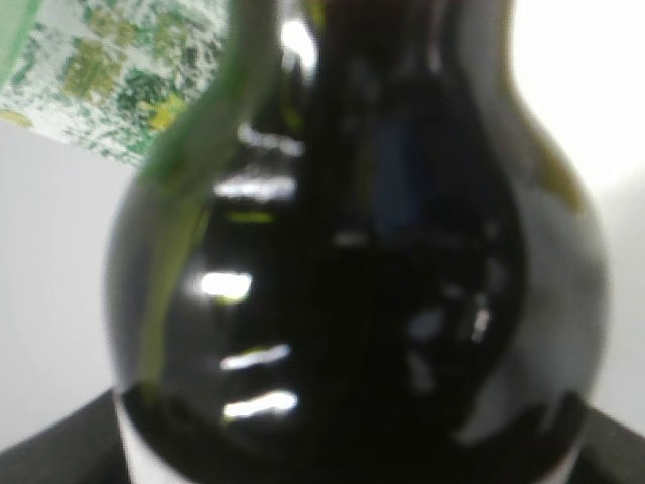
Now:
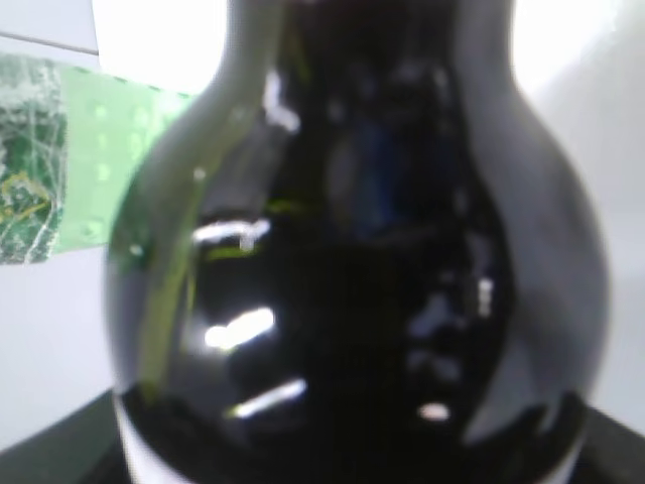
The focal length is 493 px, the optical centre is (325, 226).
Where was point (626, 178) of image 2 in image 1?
out of view
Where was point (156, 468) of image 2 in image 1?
on the gripper
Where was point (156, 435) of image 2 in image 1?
on the gripper
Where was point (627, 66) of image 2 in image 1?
out of view
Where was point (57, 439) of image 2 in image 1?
on the gripper
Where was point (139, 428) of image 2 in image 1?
on the gripper
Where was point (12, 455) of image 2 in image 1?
on the gripper
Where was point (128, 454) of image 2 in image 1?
on the gripper
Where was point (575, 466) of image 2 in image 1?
on the gripper
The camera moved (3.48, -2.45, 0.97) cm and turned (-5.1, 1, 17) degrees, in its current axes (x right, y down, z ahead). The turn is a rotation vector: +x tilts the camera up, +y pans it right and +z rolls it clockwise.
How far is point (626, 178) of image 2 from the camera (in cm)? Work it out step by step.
Match in image 1: out of view, so can't triangulate
Depth ≈ 12.8 cm
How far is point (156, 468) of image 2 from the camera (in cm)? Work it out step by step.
Match in image 1: it moves with the camera, so can't triangulate
Depth ≈ 8.2 cm
